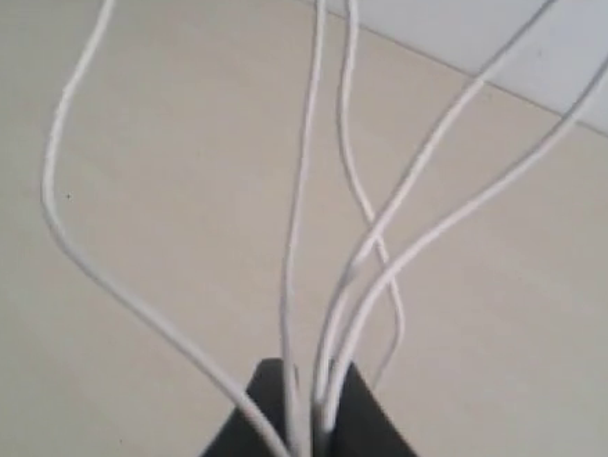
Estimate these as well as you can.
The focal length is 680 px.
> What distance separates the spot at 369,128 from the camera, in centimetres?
56.6
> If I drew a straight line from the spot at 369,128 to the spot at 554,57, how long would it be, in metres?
0.157
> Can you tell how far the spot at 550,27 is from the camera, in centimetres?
53.5
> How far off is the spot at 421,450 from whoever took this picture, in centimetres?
38.1
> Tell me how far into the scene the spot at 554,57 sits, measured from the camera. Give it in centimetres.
54.9
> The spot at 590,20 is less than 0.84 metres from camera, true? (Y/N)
Y
